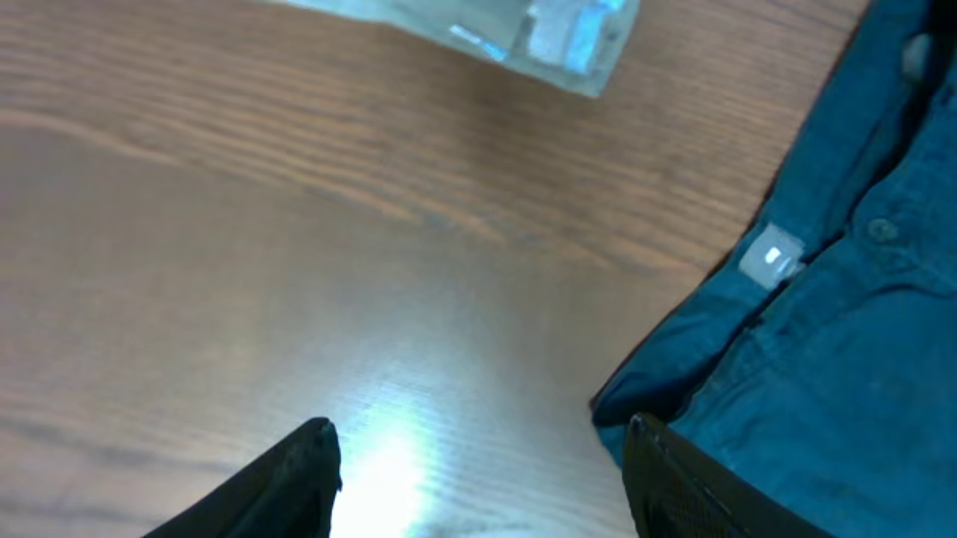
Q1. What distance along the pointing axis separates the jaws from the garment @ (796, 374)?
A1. Approx. 7.6in.

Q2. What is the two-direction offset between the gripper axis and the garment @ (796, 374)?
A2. Go 8.4in right and 5.3in down.

